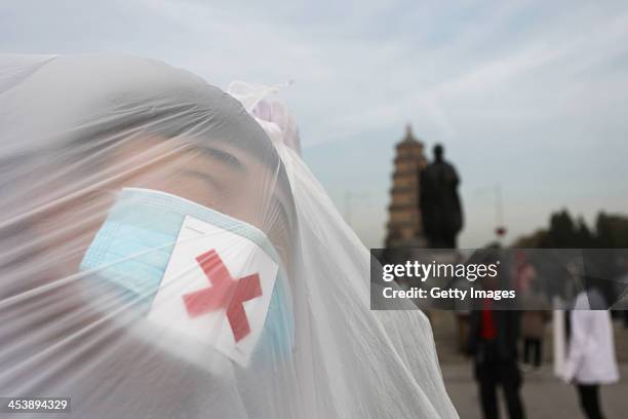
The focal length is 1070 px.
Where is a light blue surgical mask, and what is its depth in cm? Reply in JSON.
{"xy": [153, 245], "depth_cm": 72.3}
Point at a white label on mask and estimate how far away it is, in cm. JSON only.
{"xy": [216, 290], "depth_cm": 72.5}
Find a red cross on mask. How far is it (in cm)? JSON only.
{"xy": [224, 294], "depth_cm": 72.7}
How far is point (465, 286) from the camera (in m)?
0.847
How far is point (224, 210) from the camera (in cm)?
74.4
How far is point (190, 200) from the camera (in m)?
0.735
